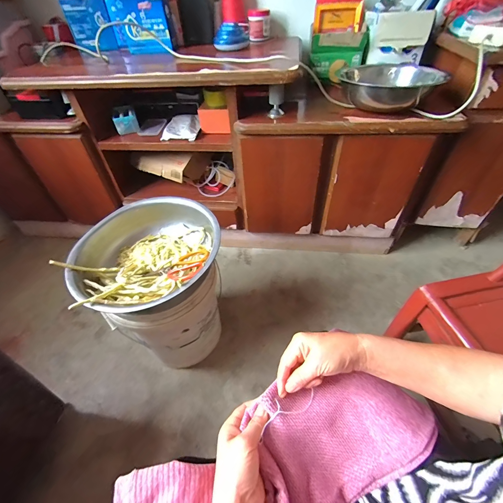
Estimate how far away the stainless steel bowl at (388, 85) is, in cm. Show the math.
Opposite edges: (340, 79), (449, 79)
Real size ≈ 31.2 cm
Size in the image = 449 - 340 = 109 px
Focal length ≈ 260 px
Distance from the camera = focal length × real size / size in the image = 260 × 31.2 / 109 = 74.4 cm
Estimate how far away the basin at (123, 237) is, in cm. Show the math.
Opposite edges: (68, 290), (215, 216)
Real size ≈ 39.9 cm
Size in the image = √((215 - 68)² + (290 - 216)²) = 165 px
Distance from the camera = focal length × real size / size in the image = 260 × 39.9 / 165 = 62.9 cm
